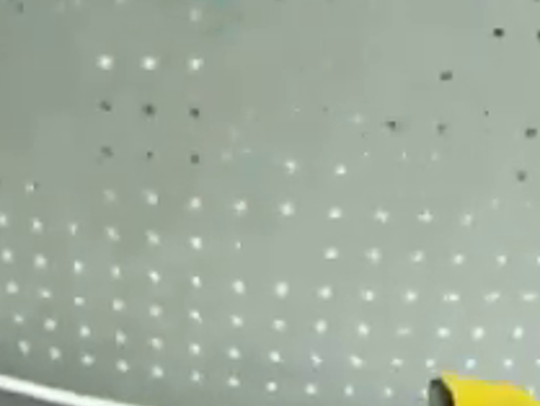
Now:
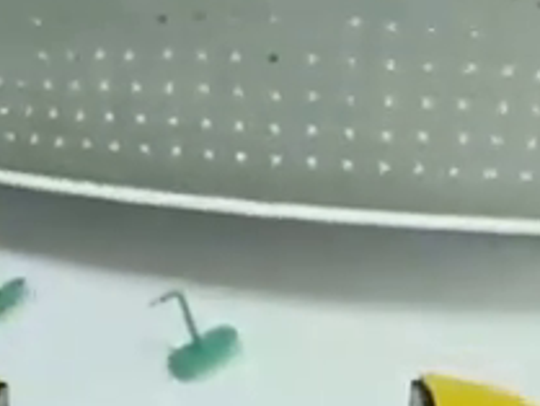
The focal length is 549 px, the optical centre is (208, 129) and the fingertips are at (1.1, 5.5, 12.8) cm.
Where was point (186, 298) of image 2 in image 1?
out of view
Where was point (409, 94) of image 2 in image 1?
[389, 291]
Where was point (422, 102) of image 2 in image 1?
[401, 295]
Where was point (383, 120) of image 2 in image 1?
[358, 314]
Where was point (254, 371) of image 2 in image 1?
out of view
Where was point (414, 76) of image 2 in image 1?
[396, 273]
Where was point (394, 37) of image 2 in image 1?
[375, 227]
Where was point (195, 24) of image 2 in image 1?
[153, 214]
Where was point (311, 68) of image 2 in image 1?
[280, 259]
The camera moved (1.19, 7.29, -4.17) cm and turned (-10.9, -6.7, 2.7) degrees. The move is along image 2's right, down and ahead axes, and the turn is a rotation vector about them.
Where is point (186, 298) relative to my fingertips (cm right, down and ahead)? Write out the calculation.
In image 1: out of view, so can't triangulate
Depth by eye: about 34.2 cm
Right of the camera: about -1.4 cm
Down from the camera: about 10.8 cm
Offset = (right, down, depth) - fingertips = (-1.4, 10.8, 34.2) - (1.1, 5.5, 12.8) = (-2.5, 5.3, 21.4) cm
Between the fingers? no
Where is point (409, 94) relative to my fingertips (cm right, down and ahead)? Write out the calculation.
In image 1: (389, 291)
Lens distortion: too large to triangulate
Depth by eye: about 34.3 cm
Right of the camera: about 13.2 cm
Down from the camera: about -2.3 cm
Offset = (right, down, depth) - fingertips = (13.2, -2.3, 34.3) - (1.1, 5.5, 12.8) = (12.1, -7.8, 21.5) cm
Between the fingers? no
